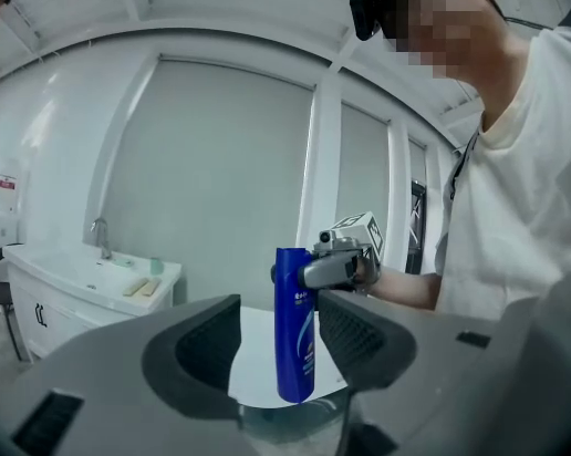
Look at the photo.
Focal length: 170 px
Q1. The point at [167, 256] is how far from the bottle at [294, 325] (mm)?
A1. 1246

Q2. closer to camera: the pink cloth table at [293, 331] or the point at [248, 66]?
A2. pink cloth table not found

